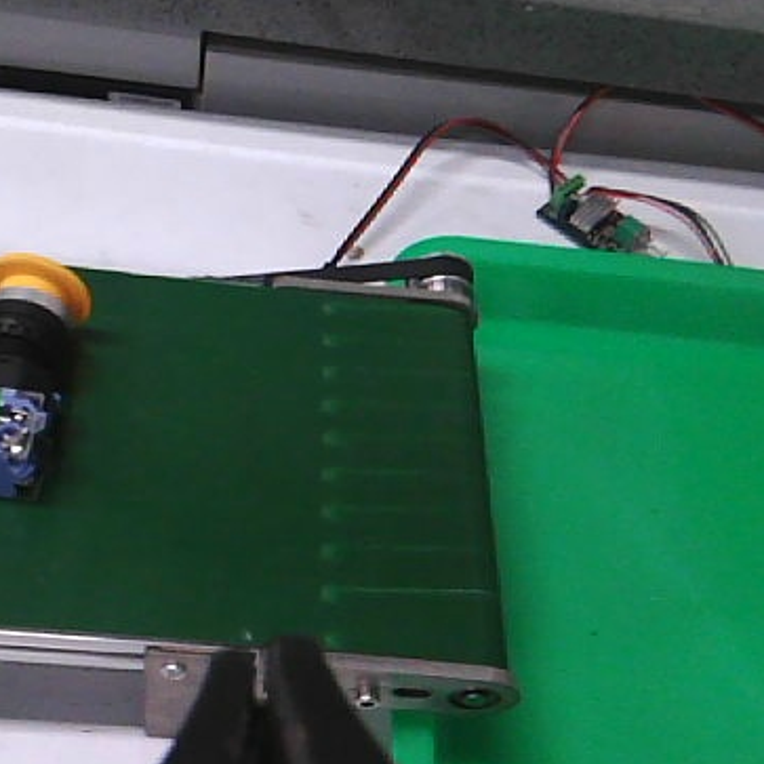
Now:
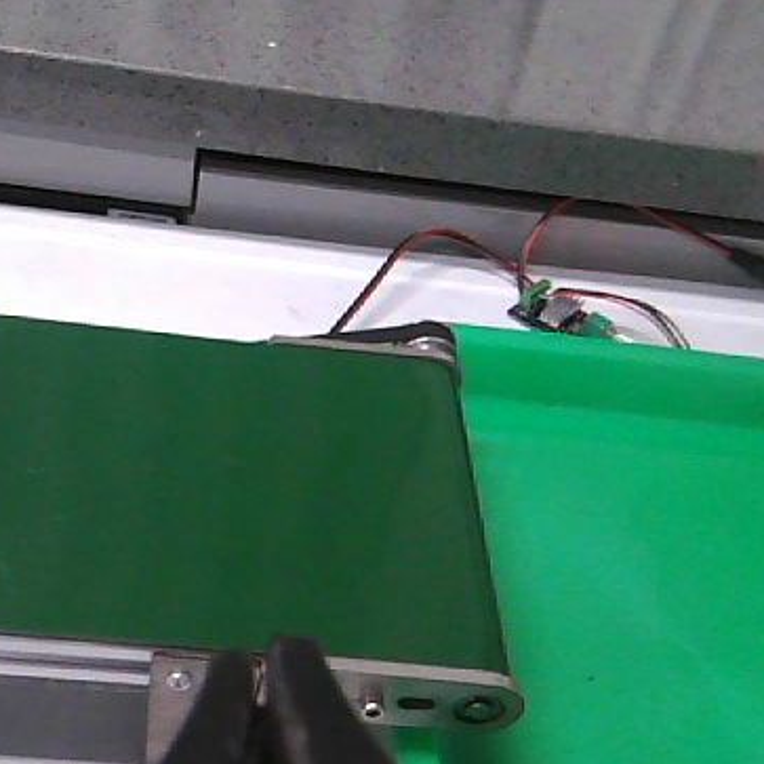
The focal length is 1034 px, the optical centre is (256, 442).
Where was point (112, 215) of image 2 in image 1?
[113, 100]
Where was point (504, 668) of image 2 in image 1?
[501, 660]
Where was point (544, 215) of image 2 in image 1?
[583, 101]
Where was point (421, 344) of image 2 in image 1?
[436, 283]
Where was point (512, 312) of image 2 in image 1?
[541, 213]
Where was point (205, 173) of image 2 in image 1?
[212, 54]
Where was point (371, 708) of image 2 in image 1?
[366, 699]
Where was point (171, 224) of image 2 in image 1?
[177, 109]
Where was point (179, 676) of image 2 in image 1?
[174, 668]
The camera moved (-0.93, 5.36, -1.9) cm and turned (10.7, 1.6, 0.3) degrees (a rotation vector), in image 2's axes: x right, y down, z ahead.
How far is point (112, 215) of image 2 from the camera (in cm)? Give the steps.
In image 1: (113, 100)
Lens distortion: small
With the camera's turn undone = (113, 100) rotated by (-10.7, -1.6, -0.3) degrees = (89, 304)
Disparity in y = 304 - 215 = 89 px
Pixels from centre = 304 - 442 = -138 px
Depth = (focal length * move down - pixels from centre * move ahead) / disparity = (1034 * 5.36 - (-138) * (-1.9)) / 89 = (5542.24 - 262.2) / 89 = 5280.04 / 89 = 59.3 cm
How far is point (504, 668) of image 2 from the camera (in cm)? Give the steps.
In image 1: (501, 660)
Lens distortion: small
With the camera's turn undone = (501, 660) rotated by (-10.7, -1.6, -0.3) degrees = (486, 869)
Disparity in y = 869 - 668 = 201 px
Pixels from centre = 869 - 442 = 427 px
Depth = (focal length * move down - pixels from centre * move ahead) / disparity = (1034 * 5.36 - 427 * (-1.9)) / 201 = (5542.24 - (-811.3)) / 201 = 6353.54 / 201 = 31.6 cm
